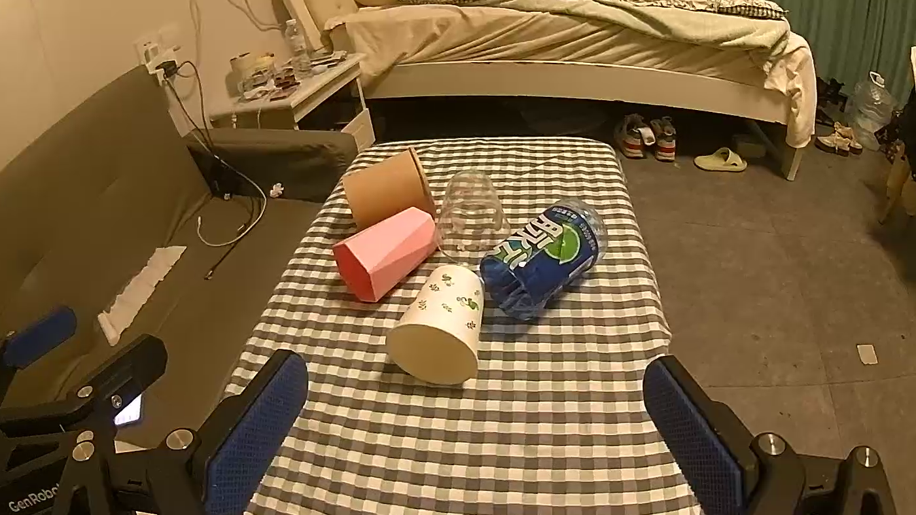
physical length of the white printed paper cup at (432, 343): 0.10 m
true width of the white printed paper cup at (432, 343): 0.06 m
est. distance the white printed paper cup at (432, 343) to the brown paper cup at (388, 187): 0.20 m
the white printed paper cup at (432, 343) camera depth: 0.28 m
